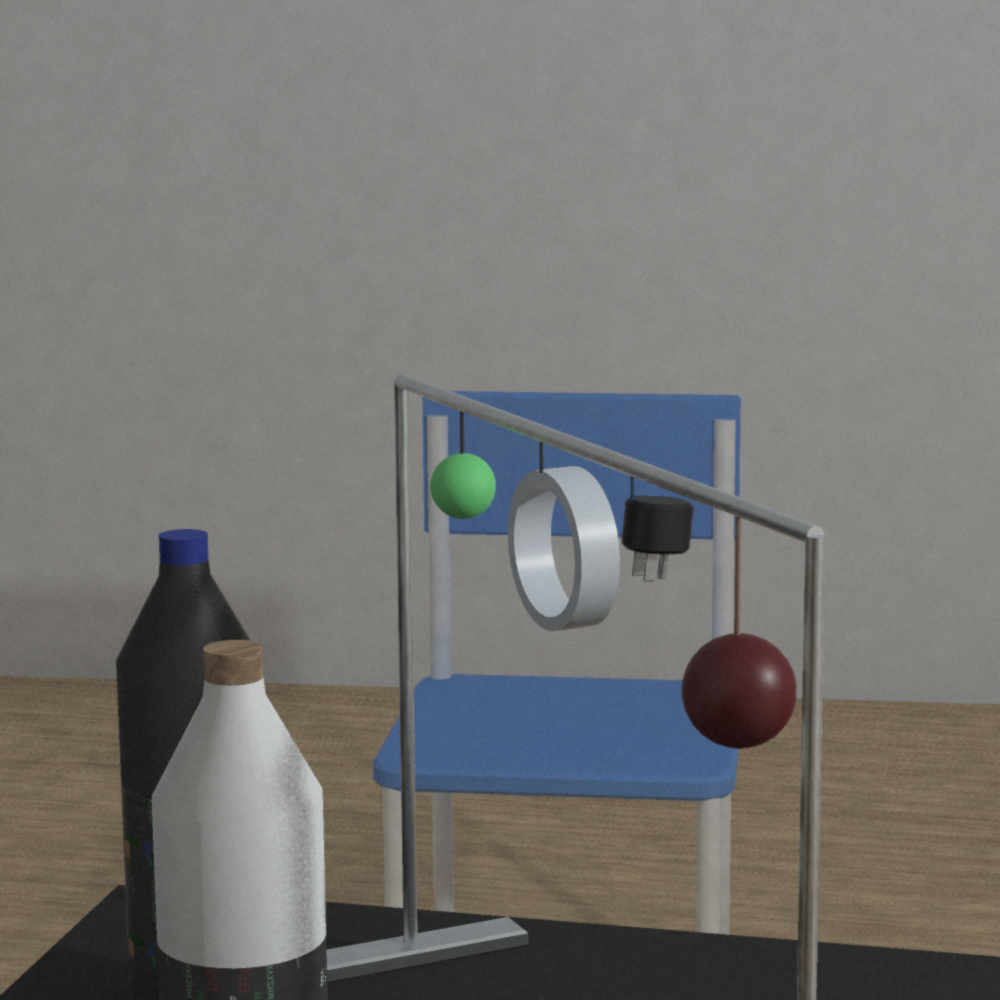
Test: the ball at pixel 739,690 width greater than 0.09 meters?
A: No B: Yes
A
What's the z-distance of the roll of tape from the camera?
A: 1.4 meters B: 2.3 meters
A
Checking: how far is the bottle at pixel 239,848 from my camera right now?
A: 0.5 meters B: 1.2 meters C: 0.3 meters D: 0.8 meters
B
